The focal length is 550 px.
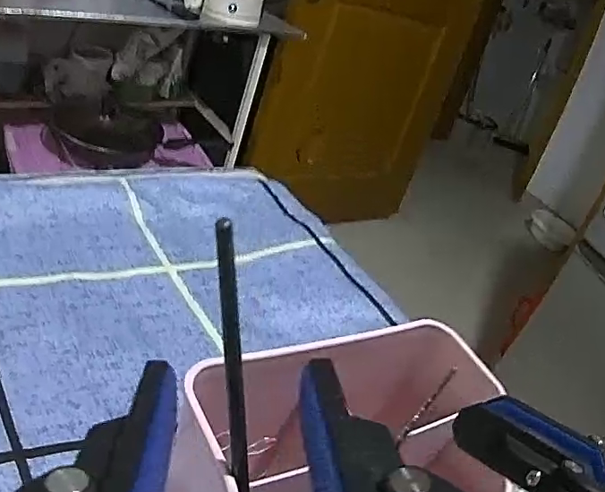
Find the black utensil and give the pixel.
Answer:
(232, 381)

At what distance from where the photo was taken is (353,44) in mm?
1606

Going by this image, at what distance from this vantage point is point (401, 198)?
89.43 inches

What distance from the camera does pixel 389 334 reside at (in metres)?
0.265

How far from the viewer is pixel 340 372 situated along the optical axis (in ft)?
0.852

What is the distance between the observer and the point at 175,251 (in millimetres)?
489

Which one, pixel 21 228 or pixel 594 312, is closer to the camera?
pixel 21 228

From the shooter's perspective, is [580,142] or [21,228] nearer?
[21,228]

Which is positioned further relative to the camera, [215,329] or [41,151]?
[41,151]

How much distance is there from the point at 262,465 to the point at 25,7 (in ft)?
3.532

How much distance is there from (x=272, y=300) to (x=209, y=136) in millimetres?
1175

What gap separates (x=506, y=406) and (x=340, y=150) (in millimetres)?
1712

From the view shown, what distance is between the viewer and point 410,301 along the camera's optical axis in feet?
6.015

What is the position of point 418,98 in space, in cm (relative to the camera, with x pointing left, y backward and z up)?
(-43.4, -194.7, 53.6)

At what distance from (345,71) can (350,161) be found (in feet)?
1.220

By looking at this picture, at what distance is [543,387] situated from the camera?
1.184 meters

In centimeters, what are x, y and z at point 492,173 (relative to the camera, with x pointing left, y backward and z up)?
(-119.6, -328.4, 44.2)

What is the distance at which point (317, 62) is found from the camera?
1566mm
